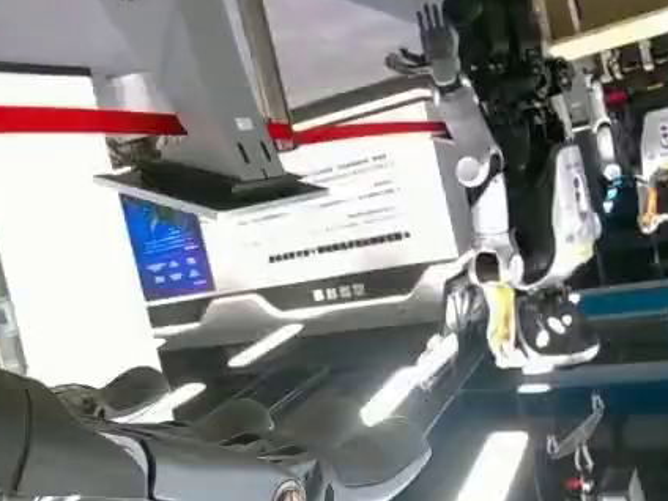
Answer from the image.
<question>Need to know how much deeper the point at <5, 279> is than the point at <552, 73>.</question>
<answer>roughly 2.6 ft</answer>
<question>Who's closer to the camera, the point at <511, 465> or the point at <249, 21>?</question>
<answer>the point at <249, 21></answer>
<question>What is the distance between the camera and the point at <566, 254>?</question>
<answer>roughly 6.4 ft</answer>
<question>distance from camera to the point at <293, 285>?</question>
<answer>roughly 20.6 ft</answer>
